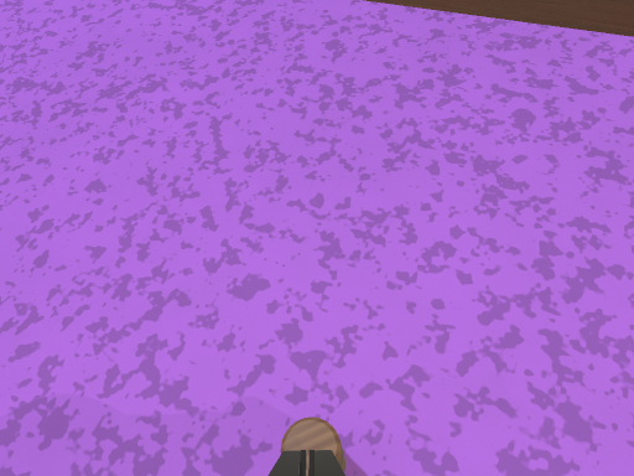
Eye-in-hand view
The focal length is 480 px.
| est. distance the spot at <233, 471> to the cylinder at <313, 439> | 1.7in |
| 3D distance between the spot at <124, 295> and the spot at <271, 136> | 4.5in |
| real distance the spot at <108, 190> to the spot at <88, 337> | 3.4in |
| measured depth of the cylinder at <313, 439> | 5.8in |
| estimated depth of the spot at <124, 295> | 8.6in |
